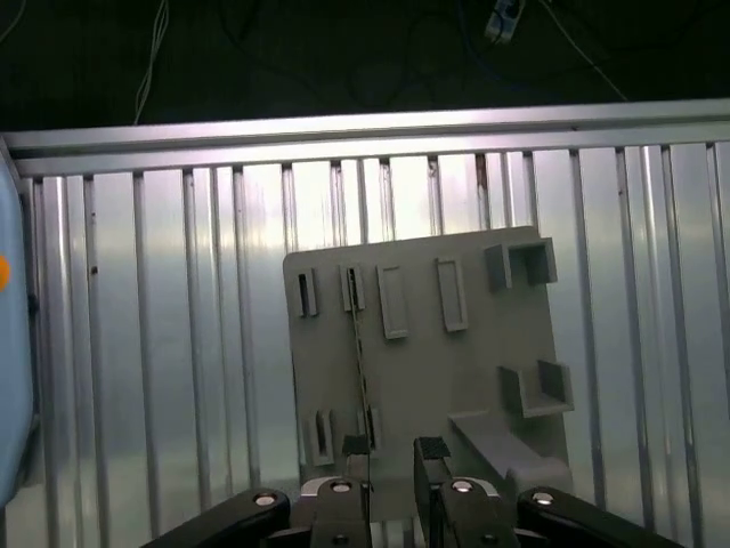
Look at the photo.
The surface at (x=711, y=273) vs the surface at (x=625, y=71), which is nearer the lens?
=> the surface at (x=711, y=273)
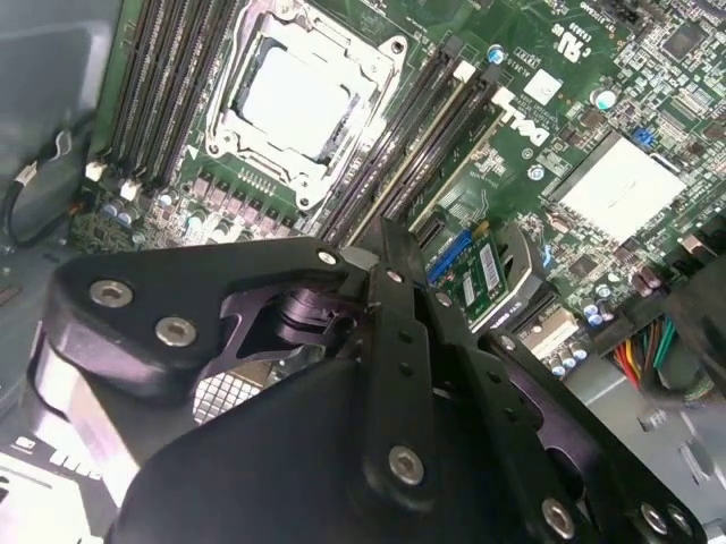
The surface at (x=580, y=100) vs the surface at (x=129, y=373), which is nearer the lens?
=> the surface at (x=129, y=373)
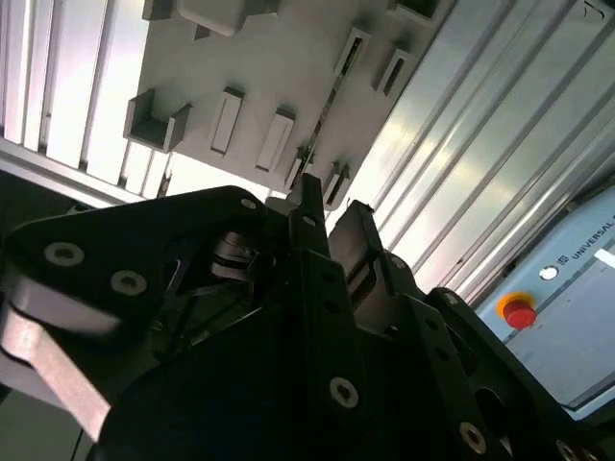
The surface at (x=135, y=145) vs the surface at (x=298, y=263), which is nearer the lens?
=> the surface at (x=298, y=263)
